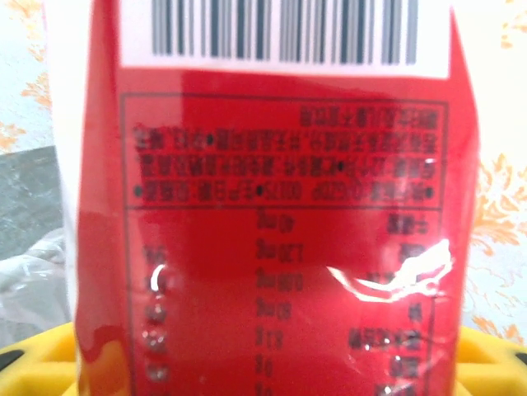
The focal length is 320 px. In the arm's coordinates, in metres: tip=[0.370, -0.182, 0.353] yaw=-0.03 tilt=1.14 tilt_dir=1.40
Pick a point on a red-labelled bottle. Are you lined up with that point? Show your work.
Red-labelled bottle: at (272, 248)
Where the gripper would land if lowered straight down: (268, 316)
Offset right in the image ≈ -0.014 m
Offset up in the image ≈ -0.005 m (measured in the arm's xy plane; from this camera angle, the point appears above the landing spot)
Image right, in the arm's axes = (cos(yaw), sin(yaw)) = (cos(-0.03), sin(-0.03)) = (1.000, -0.030)
Image up, in the arm's axes = (-sin(yaw), cos(yaw)) = (0.030, 1.000)
Move = offset right * image right + offset up * image up = -0.014 * (1.000, -0.030) + (-0.005) * (0.030, 1.000) = (-0.014, -0.005) m
Goal = tip + move = (0.370, -0.182) + (-0.014, -0.005) = (0.356, -0.187) m
Length of the move = sqrt((-0.014)^2 + (-0.005)^2) = 0.015 m
Lined up (within 0.02 m)? 0.015 < 0.02, so yes
